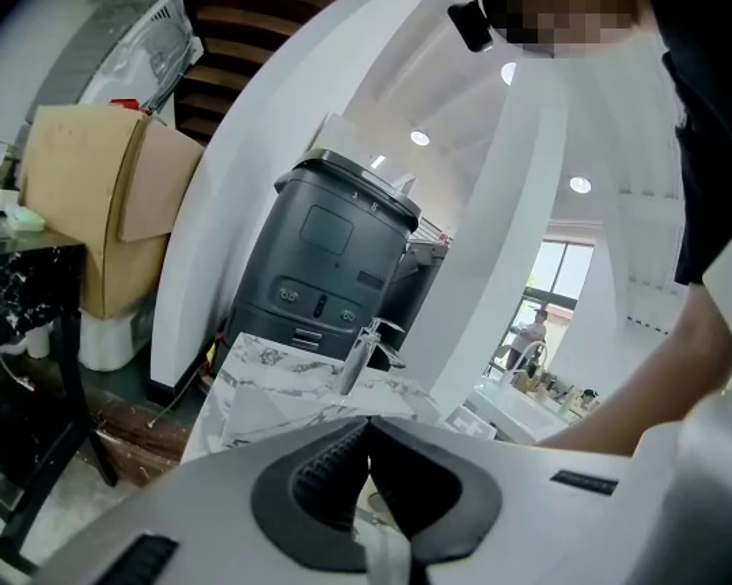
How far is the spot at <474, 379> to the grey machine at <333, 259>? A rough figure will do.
64 cm
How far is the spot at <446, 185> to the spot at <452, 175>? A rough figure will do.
34 cm
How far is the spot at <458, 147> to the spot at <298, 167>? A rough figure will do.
581 cm
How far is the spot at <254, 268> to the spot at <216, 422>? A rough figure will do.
59 cm
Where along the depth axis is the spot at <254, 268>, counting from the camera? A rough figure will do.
66 cm
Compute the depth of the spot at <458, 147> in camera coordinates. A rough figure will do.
459 cm
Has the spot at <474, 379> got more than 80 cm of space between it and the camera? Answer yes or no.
no
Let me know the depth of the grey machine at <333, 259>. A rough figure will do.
70 cm
